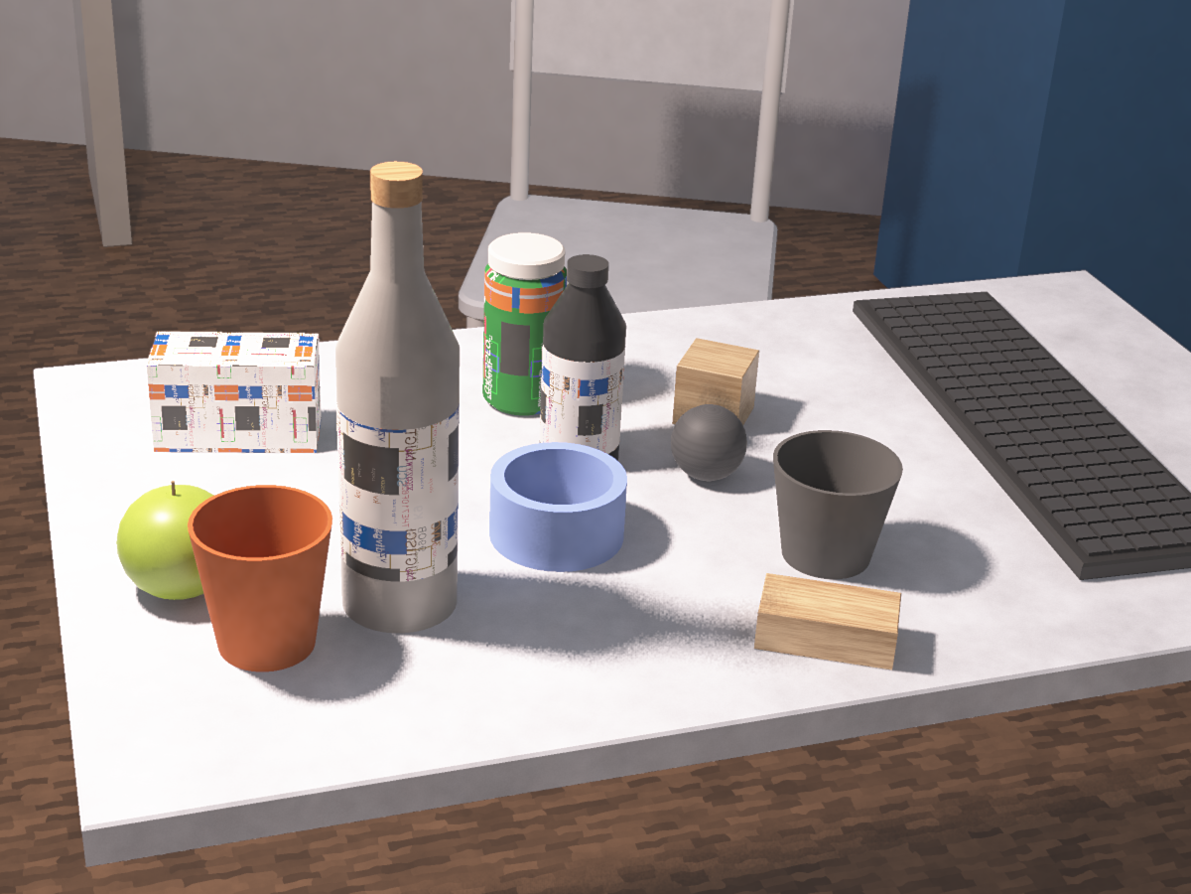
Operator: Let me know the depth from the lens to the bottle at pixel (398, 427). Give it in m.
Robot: 1.11 m
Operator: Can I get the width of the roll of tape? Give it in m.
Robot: 0.09 m
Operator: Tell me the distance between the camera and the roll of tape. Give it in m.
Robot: 1.23 m
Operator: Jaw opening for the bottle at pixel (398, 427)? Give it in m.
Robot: 0.07 m
